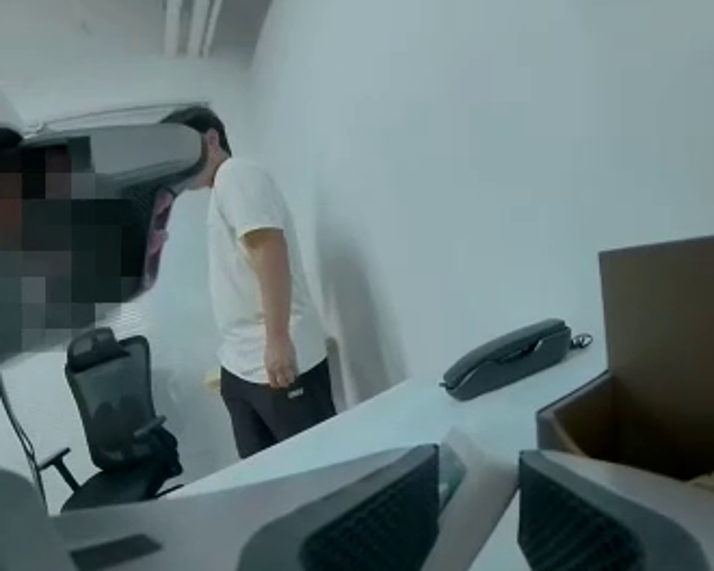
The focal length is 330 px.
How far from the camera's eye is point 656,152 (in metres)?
0.29

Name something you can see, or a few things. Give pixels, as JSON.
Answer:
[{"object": "remote control", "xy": [446, 511]}]

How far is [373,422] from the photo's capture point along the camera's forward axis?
1.359 ft

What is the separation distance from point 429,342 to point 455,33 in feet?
2.48

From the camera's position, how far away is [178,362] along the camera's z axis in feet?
6.15

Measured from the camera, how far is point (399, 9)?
0.69m

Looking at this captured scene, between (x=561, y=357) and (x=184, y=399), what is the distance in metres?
2.03

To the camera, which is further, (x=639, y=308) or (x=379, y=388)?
(x=379, y=388)

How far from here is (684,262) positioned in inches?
3.04

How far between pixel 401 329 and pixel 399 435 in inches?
25.49

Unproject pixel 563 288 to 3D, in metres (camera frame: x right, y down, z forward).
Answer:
(0.341, 0.006, 0.472)

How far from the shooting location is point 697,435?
0.07 m

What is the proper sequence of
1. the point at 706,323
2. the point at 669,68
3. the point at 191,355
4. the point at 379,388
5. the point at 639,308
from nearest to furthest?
the point at 706,323, the point at 639,308, the point at 669,68, the point at 379,388, the point at 191,355

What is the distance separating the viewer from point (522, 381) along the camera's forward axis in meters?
0.36

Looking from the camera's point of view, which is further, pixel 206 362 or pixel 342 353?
pixel 206 362

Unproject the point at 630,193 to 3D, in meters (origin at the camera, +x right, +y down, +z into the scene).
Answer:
(0.368, -0.134, 0.334)

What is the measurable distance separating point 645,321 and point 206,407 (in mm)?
2173

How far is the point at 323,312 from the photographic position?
5.227 ft
